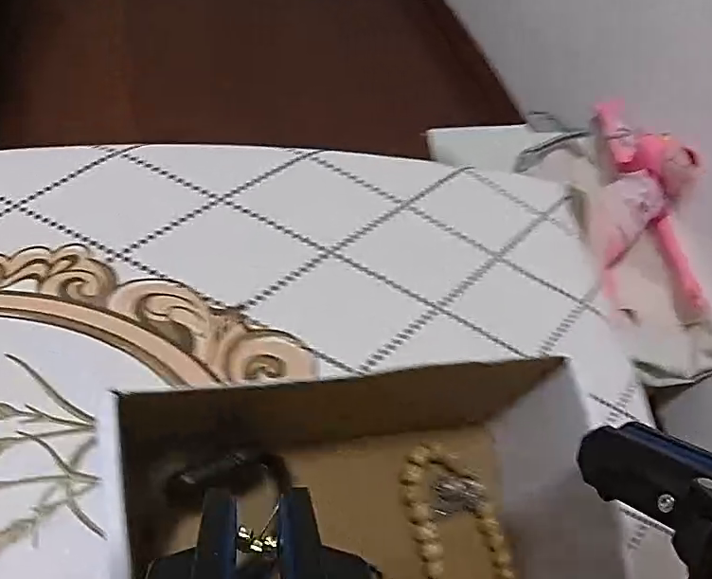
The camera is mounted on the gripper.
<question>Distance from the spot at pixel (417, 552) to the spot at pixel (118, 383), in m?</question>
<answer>0.146 metres.</answer>
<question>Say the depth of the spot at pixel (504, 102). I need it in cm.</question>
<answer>114.3 centimetres.</answer>
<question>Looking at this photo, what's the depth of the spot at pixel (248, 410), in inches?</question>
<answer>7.4 inches.</answer>
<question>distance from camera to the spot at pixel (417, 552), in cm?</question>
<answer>22.9 centimetres.</answer>
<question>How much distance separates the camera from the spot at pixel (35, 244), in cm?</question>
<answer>24.5 centimetres.</answer>
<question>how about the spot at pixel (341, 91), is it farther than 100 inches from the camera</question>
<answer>No.</answer>
